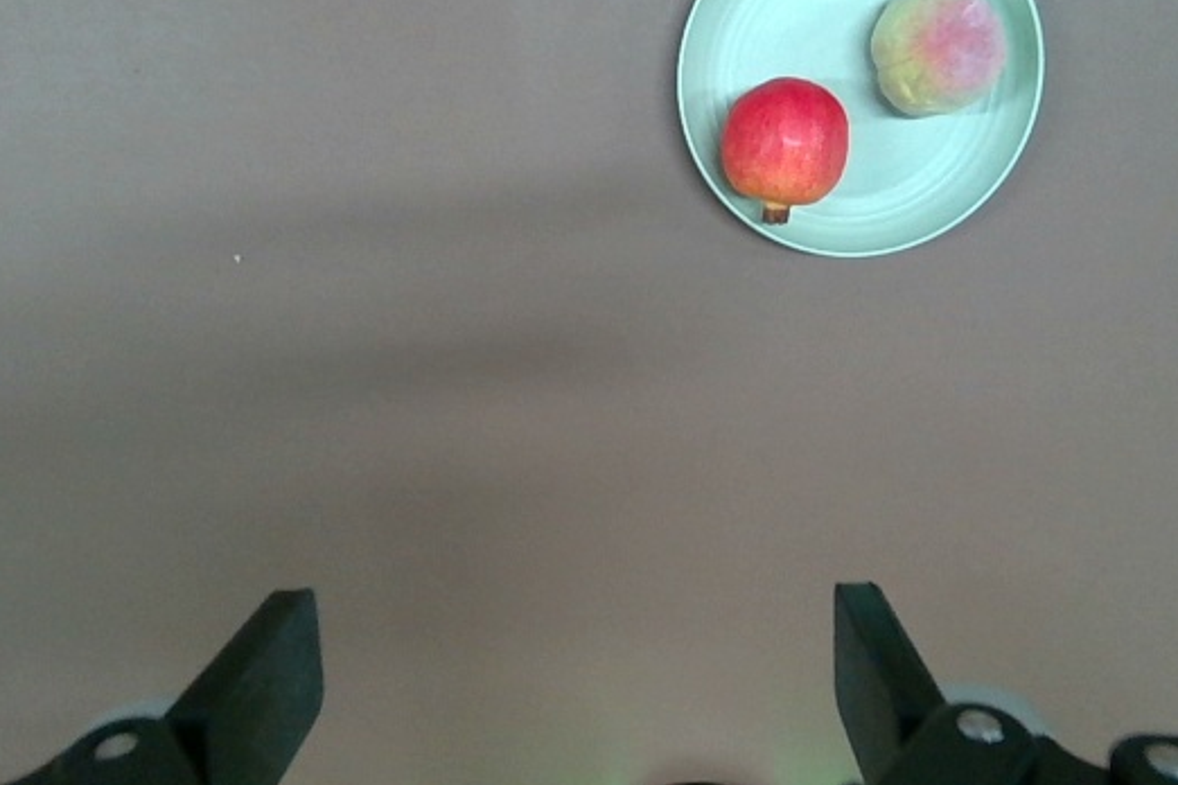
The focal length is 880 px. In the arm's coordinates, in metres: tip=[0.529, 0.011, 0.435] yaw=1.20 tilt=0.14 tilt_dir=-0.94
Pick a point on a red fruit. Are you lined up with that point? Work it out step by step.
Red fruit: pixel (788, 131)
Going straight down, the gripper lands at: (659, 221)
Gap right in the image ≈ 0.076 m
Gap up in the image ≈ 0.063 m
Image right, in the arm's axes = (cos(yaw), sin(yaw)) = (cos(1.20), sin(1.20)) = (0.362, 0.932)
Image up, in the arm's axes = (-sin(yaw), cos(yaw)) = (-0.932, 0.362)
Move = gap right × image right + gap up × image up = 0.076 × (0.362, 0.932) + 0.063 × (-0.932, 0.362) = (-0.031, 0.094) m
Goal = tip + move = (0.529, 0.011) + (-0.031, 0.094) = (0.498, 0.105) m
Distance to move = √((-0.031)² + 0.094²) = 0.099 m
Lined up (within 0.02 m)? 0.099 ≥ 0.02, so no
